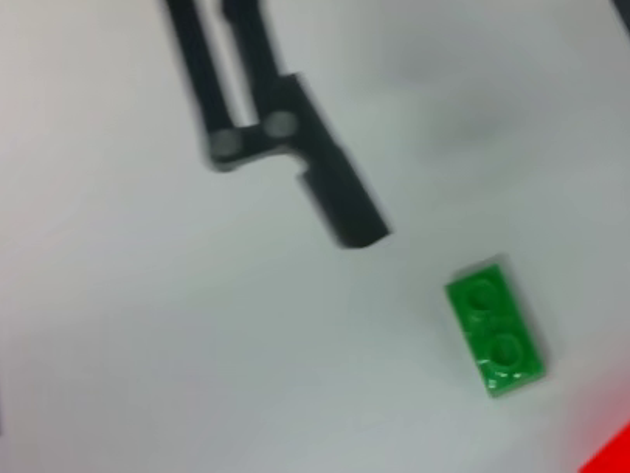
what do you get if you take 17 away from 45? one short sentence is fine 45 minus 17 is 28.
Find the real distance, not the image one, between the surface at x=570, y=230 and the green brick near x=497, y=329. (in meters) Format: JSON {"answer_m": 0.036}
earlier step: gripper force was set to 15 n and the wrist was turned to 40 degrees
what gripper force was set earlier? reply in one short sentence the gripper force was set to 15 n.
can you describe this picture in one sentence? a black gripper finger hangs over a pale surface with a small green toy brick on it, and a bit of something bright red shows in the bottom right corner.
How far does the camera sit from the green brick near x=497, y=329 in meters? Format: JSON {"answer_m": 0.239}
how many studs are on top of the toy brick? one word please two
